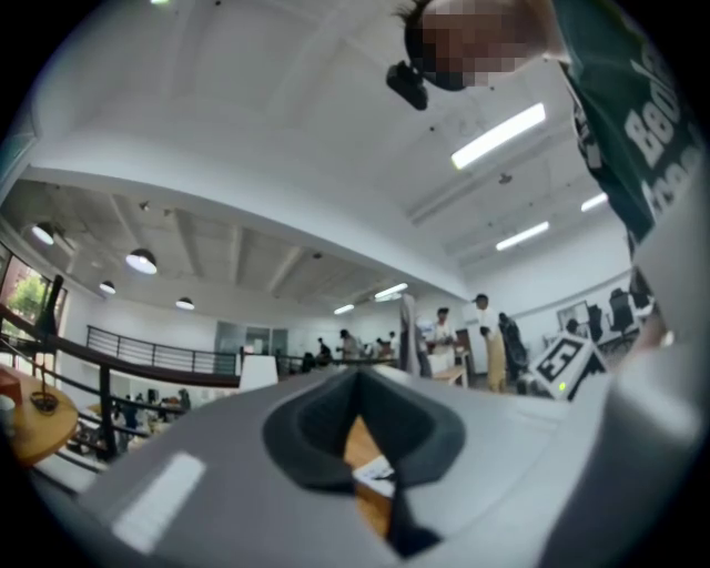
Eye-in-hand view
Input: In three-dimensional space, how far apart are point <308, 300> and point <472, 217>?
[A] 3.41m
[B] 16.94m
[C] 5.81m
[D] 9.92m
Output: [C]
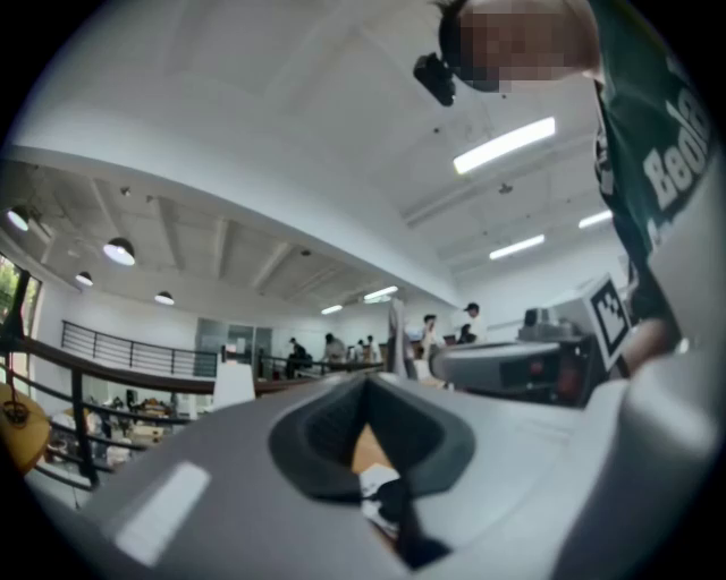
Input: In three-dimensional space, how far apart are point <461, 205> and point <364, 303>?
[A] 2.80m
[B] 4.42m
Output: [B]
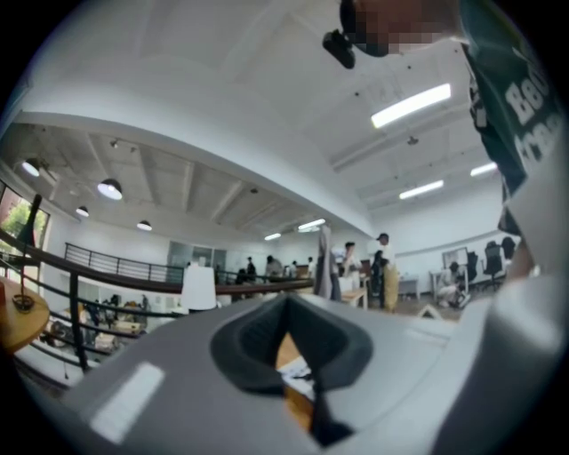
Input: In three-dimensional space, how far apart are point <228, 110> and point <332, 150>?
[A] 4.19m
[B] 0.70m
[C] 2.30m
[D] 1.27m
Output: [C]
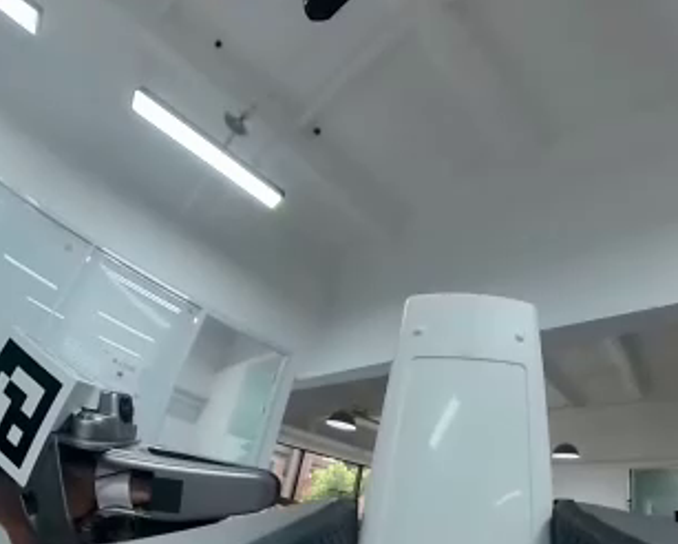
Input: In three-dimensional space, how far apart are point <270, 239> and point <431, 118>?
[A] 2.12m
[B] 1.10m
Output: [A]
